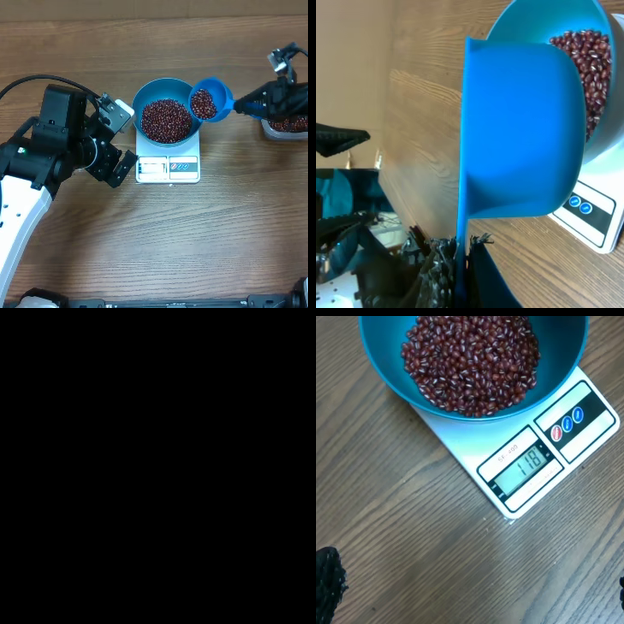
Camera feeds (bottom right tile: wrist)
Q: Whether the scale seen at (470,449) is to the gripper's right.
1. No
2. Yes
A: 1. No
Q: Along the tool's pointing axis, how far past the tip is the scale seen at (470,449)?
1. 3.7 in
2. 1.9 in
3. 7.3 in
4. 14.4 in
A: 3. 7.3 in
